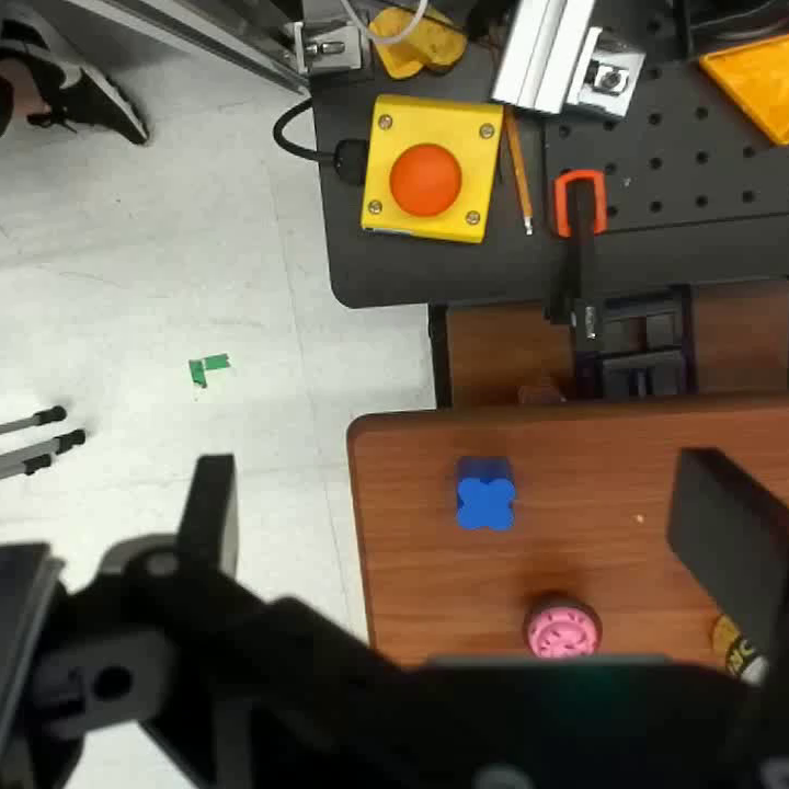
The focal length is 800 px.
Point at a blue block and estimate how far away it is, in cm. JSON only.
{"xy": [486, 491], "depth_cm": 52.3}
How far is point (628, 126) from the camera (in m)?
0.481
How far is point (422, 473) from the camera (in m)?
0.568
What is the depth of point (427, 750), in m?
0.072
